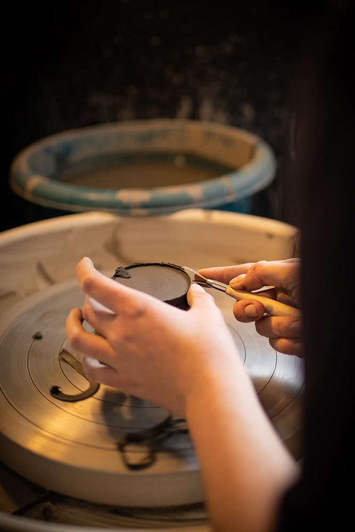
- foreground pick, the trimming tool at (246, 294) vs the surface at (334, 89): the surface at (334, 89)
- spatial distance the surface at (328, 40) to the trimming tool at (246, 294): 297 millimetres
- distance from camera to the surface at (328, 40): 474 millimetres
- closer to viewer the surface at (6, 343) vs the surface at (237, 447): the surface at (237, 447)
